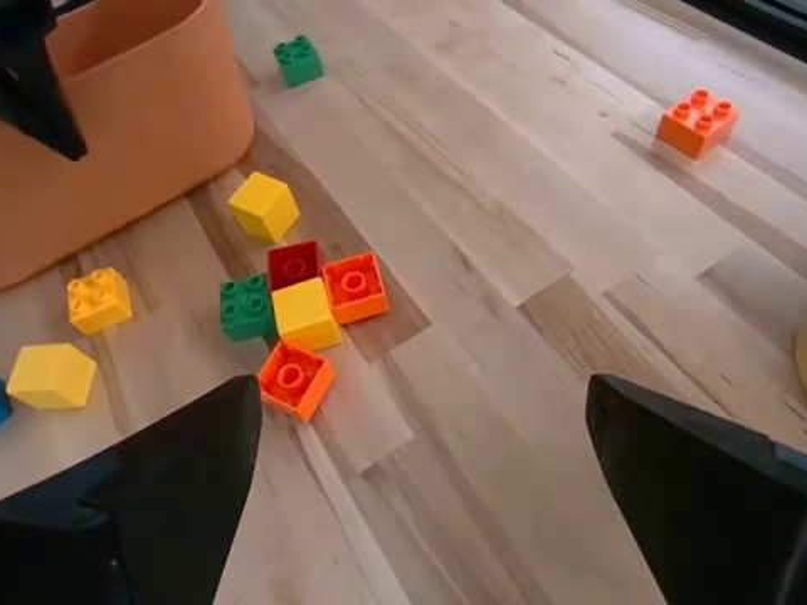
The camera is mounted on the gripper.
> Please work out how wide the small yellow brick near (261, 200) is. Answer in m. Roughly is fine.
Approximately 0.04 meters.
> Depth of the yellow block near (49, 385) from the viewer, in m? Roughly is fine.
Approximately 0.30 meters.
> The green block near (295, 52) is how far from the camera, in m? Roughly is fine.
Approximately 0.44 meters.
